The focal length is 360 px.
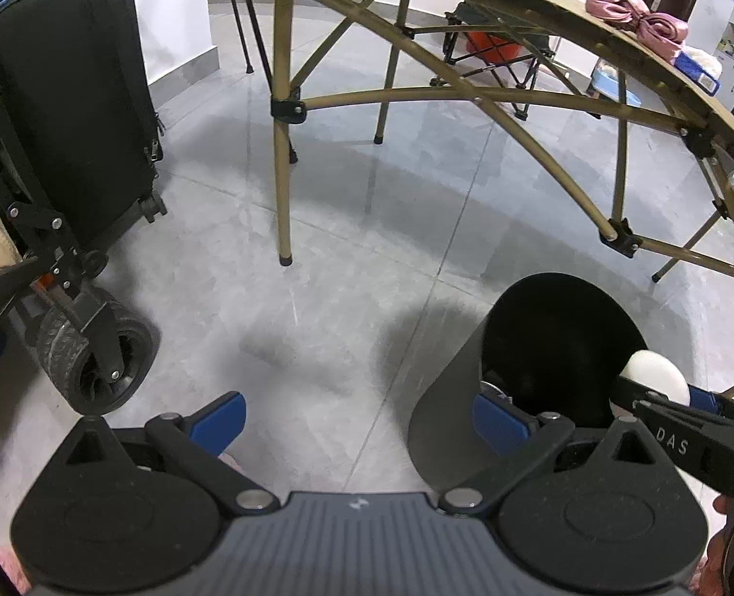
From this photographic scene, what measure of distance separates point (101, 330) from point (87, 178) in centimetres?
29.0

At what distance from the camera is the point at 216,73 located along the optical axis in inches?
39.45

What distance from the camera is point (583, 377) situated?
0.377 m

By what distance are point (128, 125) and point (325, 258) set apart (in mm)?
435

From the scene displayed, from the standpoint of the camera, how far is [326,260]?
630 mm

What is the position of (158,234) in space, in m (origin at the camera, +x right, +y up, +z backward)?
(-0.416, 0.131, -0.620)

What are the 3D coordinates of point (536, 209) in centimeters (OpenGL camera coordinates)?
(41.5, 21.9, -78.7)

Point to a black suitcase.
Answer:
[70,113]

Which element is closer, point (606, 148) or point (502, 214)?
point (502, 214)

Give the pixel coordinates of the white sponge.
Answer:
[656,373]

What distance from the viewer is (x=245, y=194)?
0.695m

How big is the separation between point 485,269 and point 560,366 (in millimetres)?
292

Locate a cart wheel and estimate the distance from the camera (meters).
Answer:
(99, 361), 0.354 meters

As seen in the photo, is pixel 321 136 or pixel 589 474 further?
pixel 321 136

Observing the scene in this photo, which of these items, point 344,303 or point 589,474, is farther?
point 344,303

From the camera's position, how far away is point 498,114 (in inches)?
10.64

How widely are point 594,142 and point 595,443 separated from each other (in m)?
1.436

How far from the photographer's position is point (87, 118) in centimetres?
36.5

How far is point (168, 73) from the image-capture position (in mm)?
828

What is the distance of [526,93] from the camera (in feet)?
0.833
